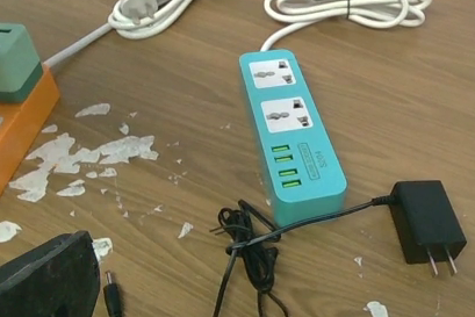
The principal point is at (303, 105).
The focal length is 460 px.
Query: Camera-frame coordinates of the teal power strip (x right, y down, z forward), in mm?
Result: (-9, 20, 331)
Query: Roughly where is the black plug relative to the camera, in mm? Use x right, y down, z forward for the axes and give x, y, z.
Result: (80, 75, 289)
